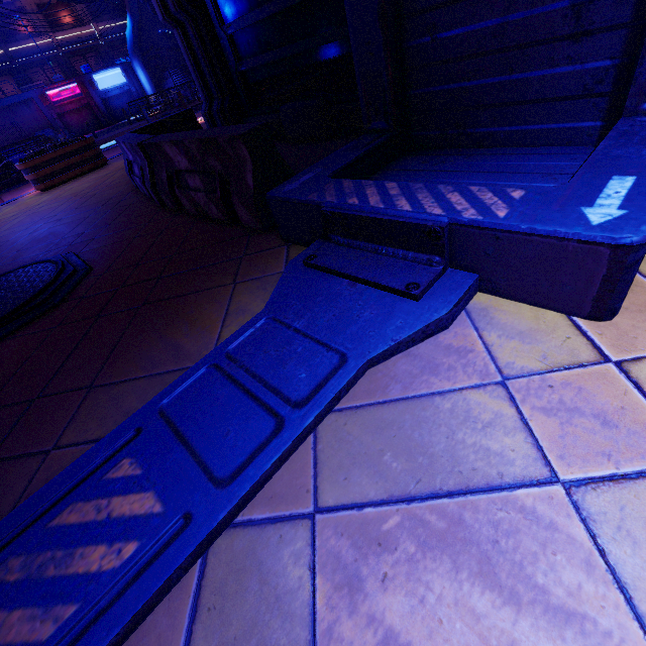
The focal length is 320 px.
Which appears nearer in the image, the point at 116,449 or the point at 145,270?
the point at 116,449

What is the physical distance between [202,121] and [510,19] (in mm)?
13418

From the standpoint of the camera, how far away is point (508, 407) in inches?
53.3

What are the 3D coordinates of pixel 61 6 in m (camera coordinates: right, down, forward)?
(-29.95, -36.19, 36.94)

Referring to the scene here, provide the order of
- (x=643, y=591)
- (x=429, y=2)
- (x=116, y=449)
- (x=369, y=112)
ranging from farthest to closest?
1. (x=369, y=112)
2. (x=429, y=2)
3. (x=116, y=449)
4. (x=643, y=591)

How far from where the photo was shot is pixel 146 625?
3.69 feet

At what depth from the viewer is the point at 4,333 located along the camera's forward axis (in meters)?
3.09

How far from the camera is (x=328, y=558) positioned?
113 cm

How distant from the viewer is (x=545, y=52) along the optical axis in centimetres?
229

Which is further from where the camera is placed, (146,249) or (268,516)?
(146,249)

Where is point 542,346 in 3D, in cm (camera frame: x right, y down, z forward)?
(103, 11, 152)

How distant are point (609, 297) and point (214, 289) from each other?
255 centimetres

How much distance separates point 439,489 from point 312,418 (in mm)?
582

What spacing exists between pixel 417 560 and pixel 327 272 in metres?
1.64

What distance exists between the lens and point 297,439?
143 cm

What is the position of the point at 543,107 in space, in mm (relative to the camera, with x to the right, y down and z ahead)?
(1691, -1652, 2477)

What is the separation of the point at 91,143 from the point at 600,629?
45.3 feet

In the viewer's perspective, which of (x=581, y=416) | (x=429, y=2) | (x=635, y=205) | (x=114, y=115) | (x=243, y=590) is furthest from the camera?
(x=114, y=115)

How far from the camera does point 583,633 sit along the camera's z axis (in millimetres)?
860

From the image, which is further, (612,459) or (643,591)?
(612,459)

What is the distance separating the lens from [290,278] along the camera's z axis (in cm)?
234

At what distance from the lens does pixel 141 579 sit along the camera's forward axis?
3.82 feet

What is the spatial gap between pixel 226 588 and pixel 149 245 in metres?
3.78
